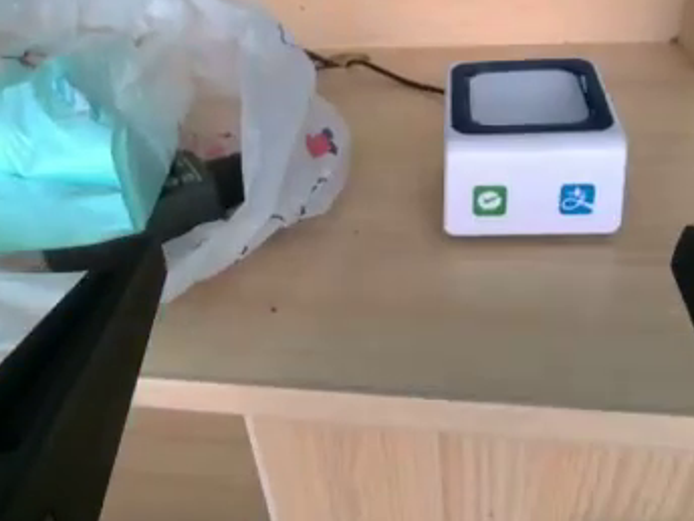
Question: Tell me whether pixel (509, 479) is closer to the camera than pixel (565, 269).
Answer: yes

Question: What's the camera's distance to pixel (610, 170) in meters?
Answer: 0.341

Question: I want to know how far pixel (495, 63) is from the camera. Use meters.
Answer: 0.418

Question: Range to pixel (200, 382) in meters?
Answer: 0.306

